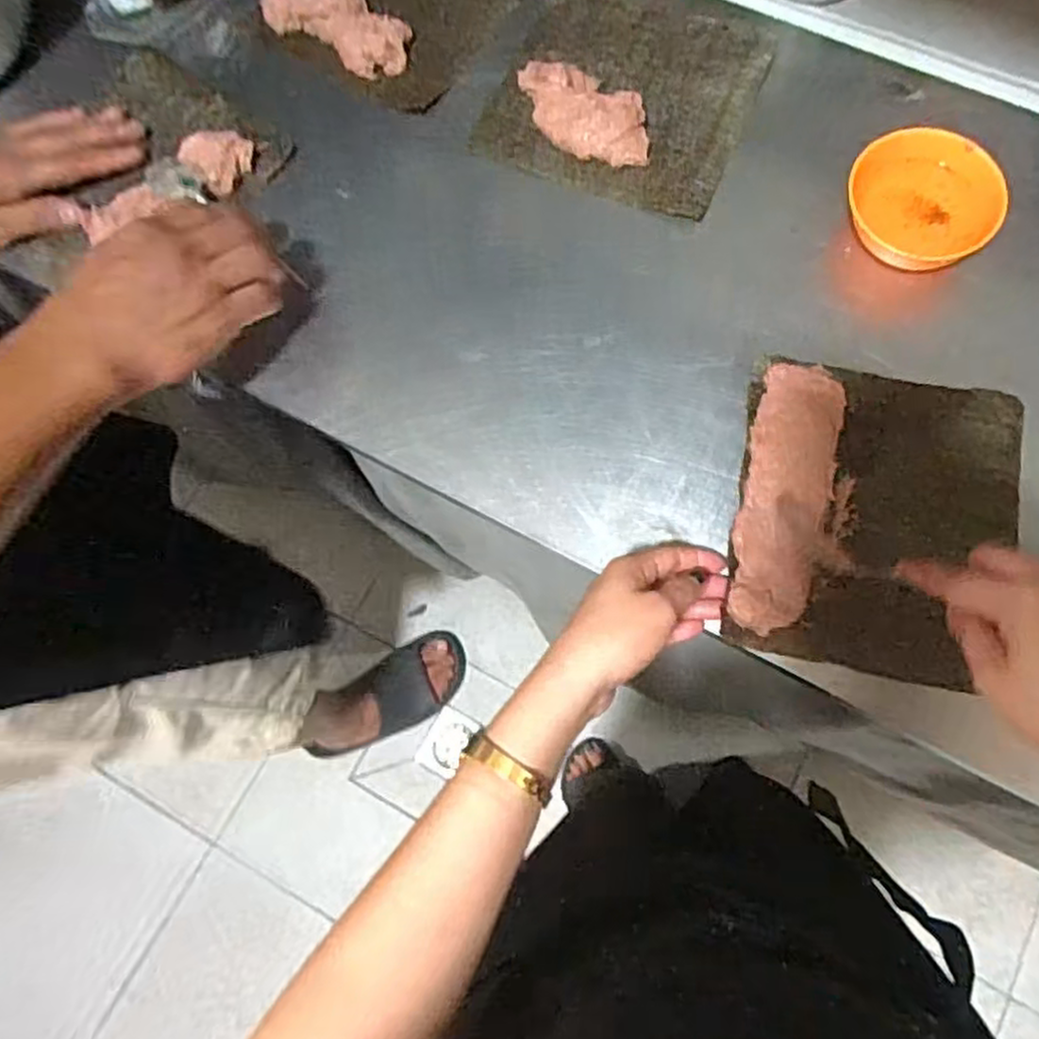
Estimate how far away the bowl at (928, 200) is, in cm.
53.0
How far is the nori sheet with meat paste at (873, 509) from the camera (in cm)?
48.7
